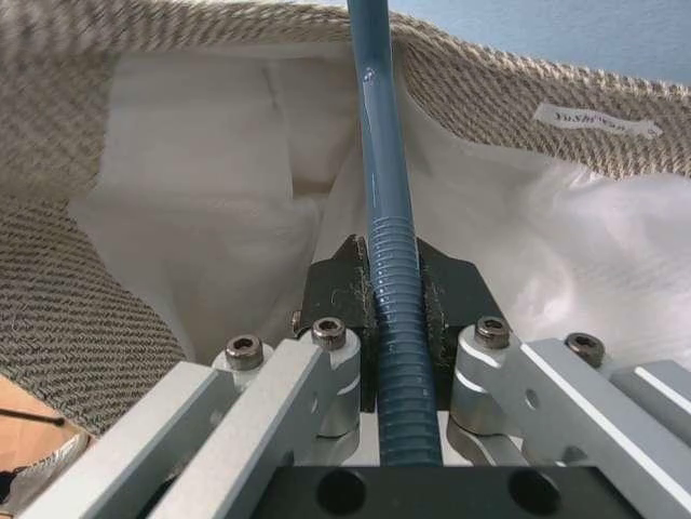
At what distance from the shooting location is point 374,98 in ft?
0.634

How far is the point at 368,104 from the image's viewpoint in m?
0.193

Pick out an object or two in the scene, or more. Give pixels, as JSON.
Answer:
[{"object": "hanger", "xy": [380, 130]}, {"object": "cardigan", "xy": [65, 314]}]

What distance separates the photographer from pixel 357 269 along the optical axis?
158 mm
